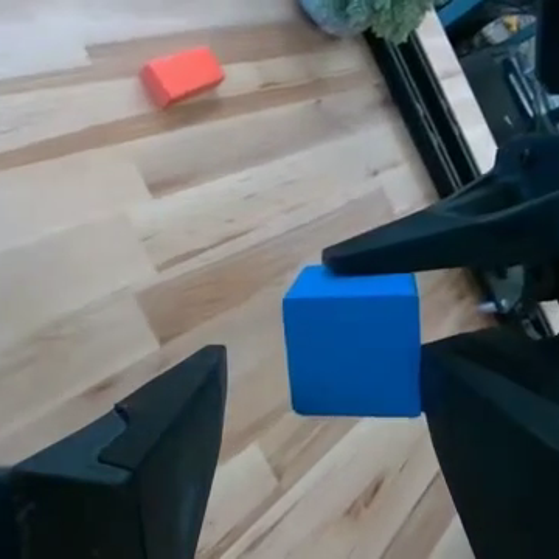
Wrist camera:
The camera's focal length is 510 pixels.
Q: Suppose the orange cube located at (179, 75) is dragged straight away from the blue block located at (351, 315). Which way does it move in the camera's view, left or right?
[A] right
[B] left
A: B
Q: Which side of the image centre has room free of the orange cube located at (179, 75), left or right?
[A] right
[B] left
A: A
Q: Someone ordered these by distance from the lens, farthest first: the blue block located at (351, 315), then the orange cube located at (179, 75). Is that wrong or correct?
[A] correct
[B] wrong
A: B
